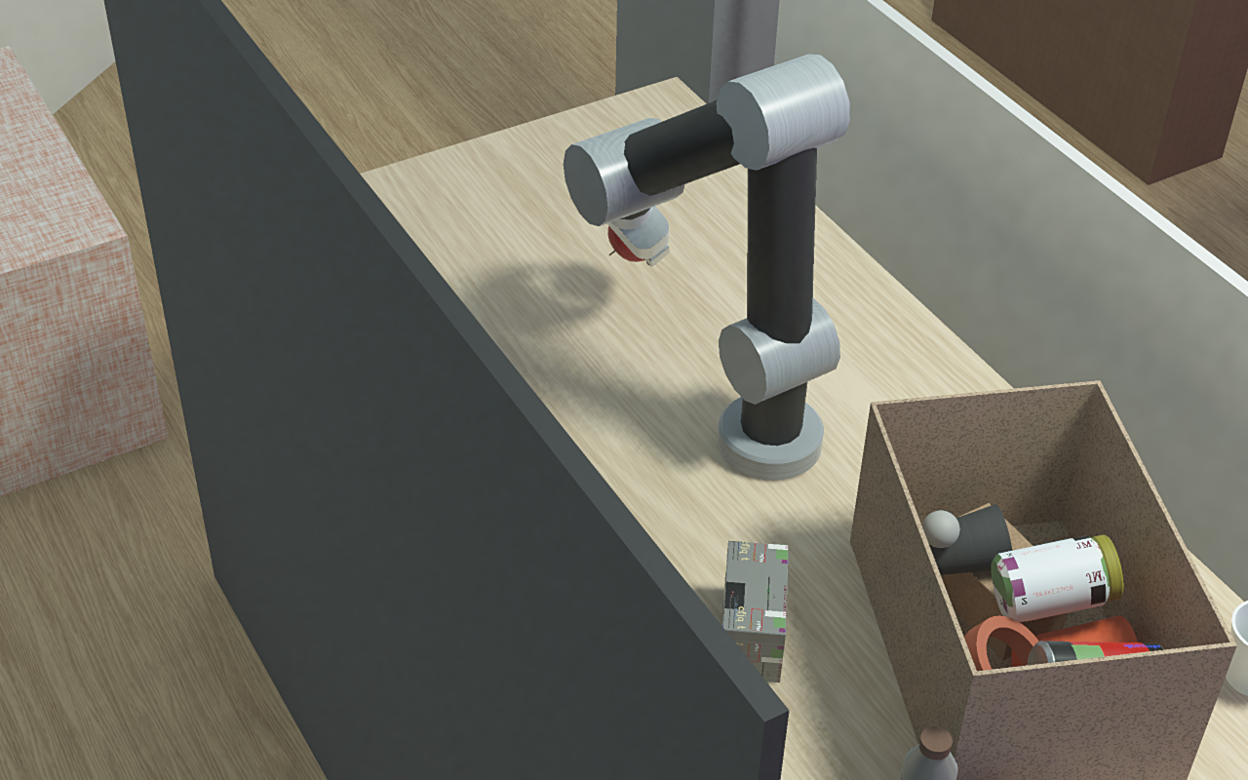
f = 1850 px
Find which of the surface at <1189, 540> and the box @ <757, 604> lies farther from the camera.
=> surface at <1189, 540>
Nearer to camera: the ball @ <941, 528>, or the surface at <575, 259>?
=> ball @ <941, 528>
closer to camera: the surface at <1185, 340> or the jar @ <1057, 577>?
=> jar @ <1057, 577>
Distance from camera: which is greater, the surface at <909, 289> or the surface at <699, 125>?
=> surface at <909, 289>
Find the depth of the surface at <1042, 737>. (in feet) A rough figure will do.
=> 6
From this vantage point, how far off is the surface at <827, 63> (feet)? A rough figure will do.
=> 6
Judging from the image, how far is the jar @ <1057, 577> from the surface at <1189, 540> (feet)? A rough figure will do.
=> 2
